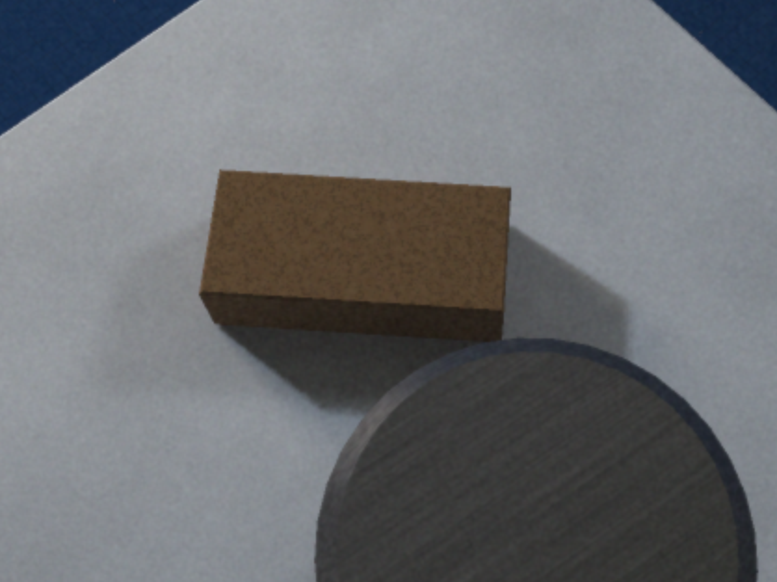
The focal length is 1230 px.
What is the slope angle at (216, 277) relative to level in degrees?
0
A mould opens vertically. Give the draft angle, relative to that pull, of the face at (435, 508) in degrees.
90
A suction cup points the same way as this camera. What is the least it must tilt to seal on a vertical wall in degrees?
68
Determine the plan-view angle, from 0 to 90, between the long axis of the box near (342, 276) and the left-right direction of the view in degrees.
5
